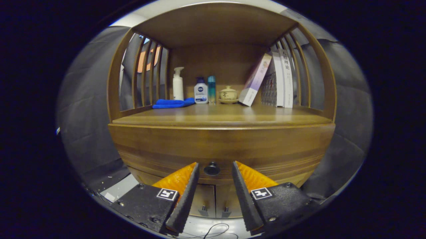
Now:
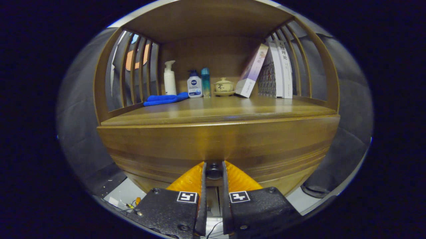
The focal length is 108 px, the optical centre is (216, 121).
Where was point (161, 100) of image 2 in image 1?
[169, 104]
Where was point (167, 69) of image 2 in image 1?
[176, 74]
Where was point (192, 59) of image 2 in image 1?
[199, 67]
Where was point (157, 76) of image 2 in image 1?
[166, 80]
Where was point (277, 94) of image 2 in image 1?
[277, 103]
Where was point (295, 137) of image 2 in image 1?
[286, 144]
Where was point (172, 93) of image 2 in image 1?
[180, 98]
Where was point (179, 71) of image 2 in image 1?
[187, 77]
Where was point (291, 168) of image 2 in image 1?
[283, 173]
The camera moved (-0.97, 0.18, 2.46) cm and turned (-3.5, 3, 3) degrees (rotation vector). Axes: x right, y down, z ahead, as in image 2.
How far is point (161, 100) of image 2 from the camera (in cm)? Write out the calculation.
Same point in image 1: (169, 104)
Lens distortion: too large to triangulate
Depth by eye ≈ 33.0 cm
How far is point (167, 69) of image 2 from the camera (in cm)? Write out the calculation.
Same point in image 1: (176, 74)
Lens distortion: too large to triangulate
Depth by eye ≈ 41.8 cm
